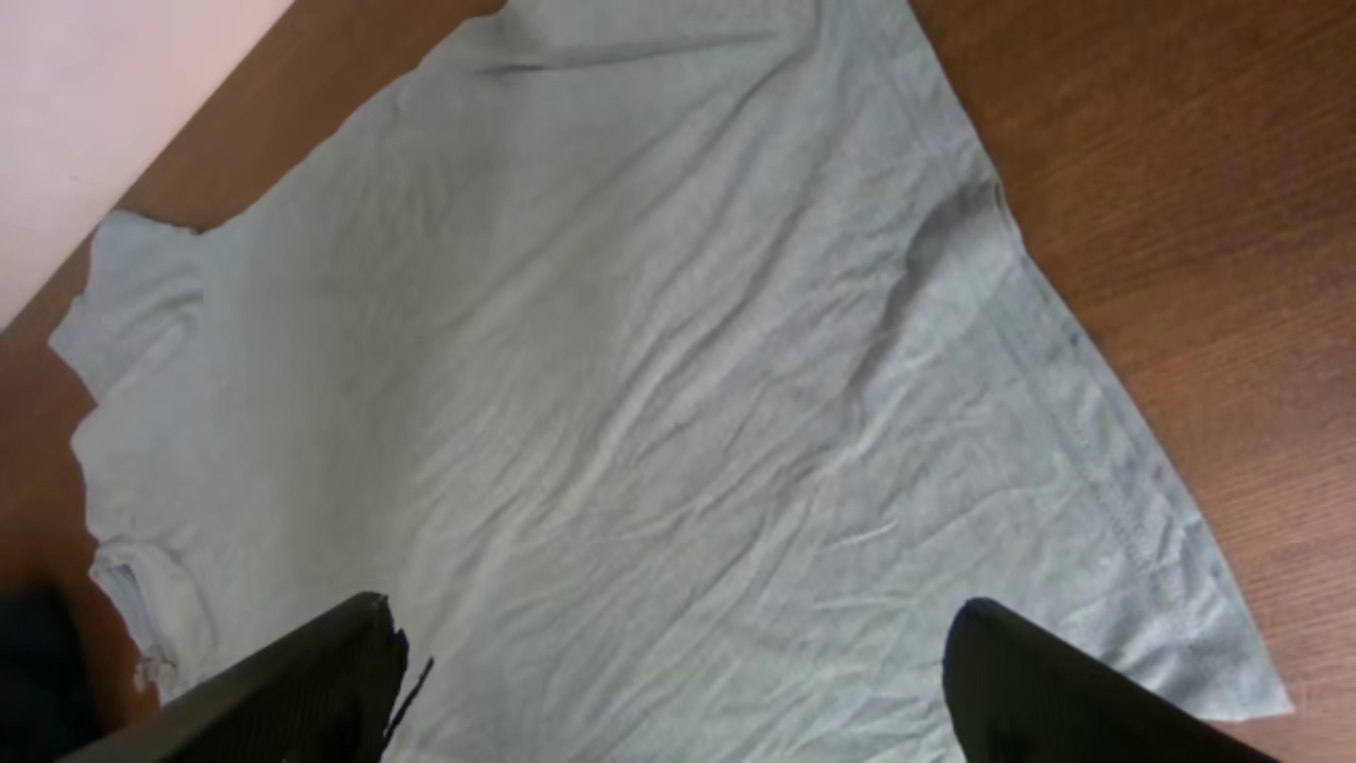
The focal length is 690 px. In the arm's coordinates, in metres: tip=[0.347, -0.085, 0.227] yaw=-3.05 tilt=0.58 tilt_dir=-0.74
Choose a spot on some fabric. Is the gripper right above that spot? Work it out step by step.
Fabric: pixel (623, 374)
Spot straight below the gripper: (885, 450)
Offset right in the image ≈ -0.132 m
Offset up in the image ≈ 0.034 m
Image right, in the arm's axes = (cos(yaw), sin(yaw)) = (cos(-3.05), sin(-3.05)) = (-0.996, -0.091)
Image up, in the arm's axes = (-sin(yaw), cos(yaw)) = (0.091, -0.996)
Move = offset right × image right + offset up × image up = -0.132 × (-0.996, -0.091) + 0.034 × (0.091, -0.996) = (0.135, -0.022) m
Goal = tip + move = (0.347, -0.085) + (0.135, -0.022) = (0.482, -0.107) m
Distance to move = √(0.135² + (-0.022)²) = 0.137 m
Lined up (within 0.02 m)? 0.137 ≥ 0.02, so no
